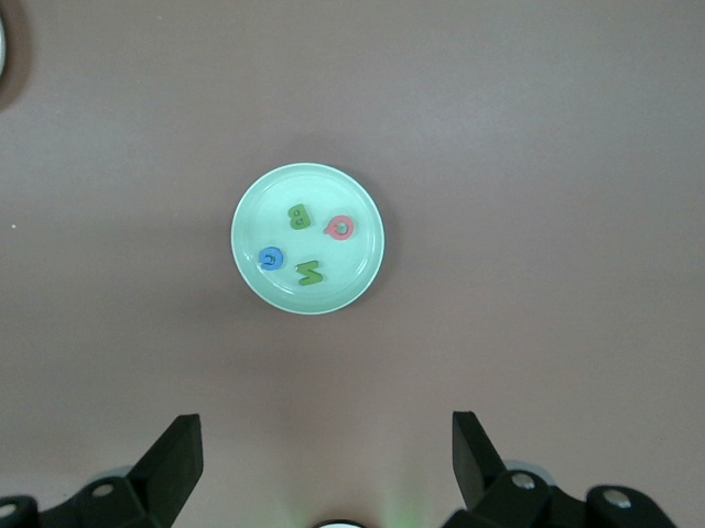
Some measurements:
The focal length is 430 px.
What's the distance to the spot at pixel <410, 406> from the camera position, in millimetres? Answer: approx. 623mm
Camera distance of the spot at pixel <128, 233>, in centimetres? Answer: approx. 58.6cm
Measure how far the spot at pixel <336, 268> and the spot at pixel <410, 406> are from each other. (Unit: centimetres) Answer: approx. 23.3cm
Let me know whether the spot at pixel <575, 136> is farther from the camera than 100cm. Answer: no
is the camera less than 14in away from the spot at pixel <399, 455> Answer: no
